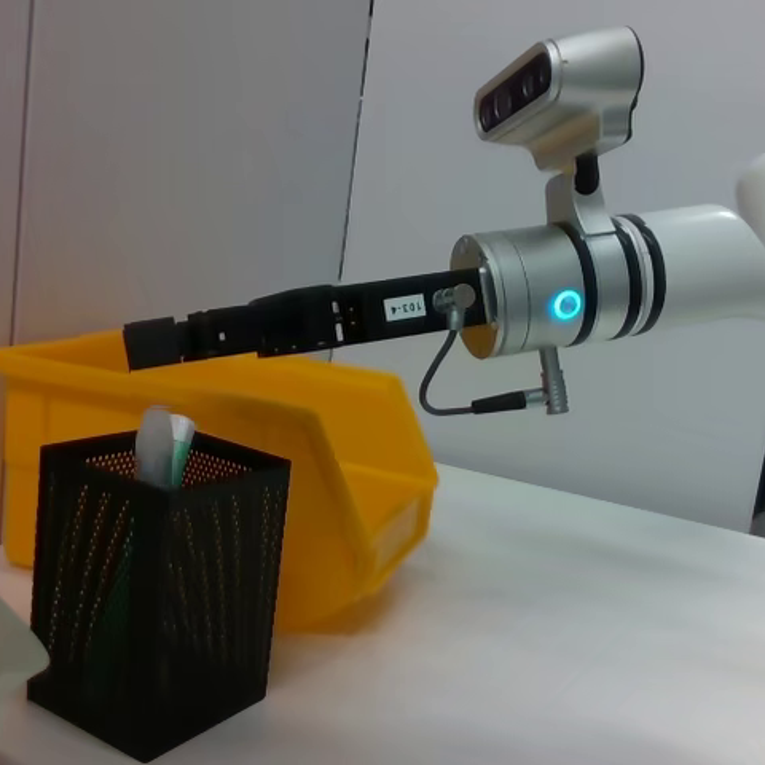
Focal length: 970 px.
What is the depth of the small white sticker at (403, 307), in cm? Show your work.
Actual size ≈ 1.7 cm
Edges: (384, 311), (425, 304)
Size in pixels = sqrt((425 - 384)^2 + (311 - 304)^2) = 42 px
Depth = focal length * actual size / size in pixels = 970 * 1.7 / 42 = 39.3 cm
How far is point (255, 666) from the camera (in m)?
0.421
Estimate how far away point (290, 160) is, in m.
0.789
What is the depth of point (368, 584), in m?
0.486
